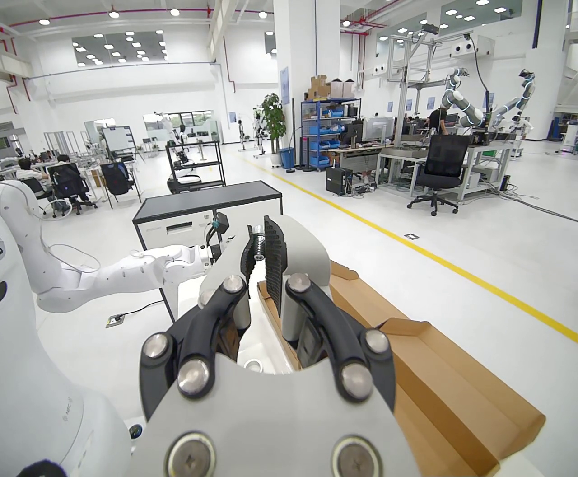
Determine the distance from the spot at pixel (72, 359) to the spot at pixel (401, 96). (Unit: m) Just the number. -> 5.47
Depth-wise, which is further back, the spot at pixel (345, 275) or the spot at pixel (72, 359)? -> spot at pixel (72, 359)
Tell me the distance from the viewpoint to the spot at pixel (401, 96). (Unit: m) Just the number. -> 3.82
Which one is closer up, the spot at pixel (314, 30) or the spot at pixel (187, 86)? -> spot at pixel (314, 30)
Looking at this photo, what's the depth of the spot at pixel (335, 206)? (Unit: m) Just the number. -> 3.46
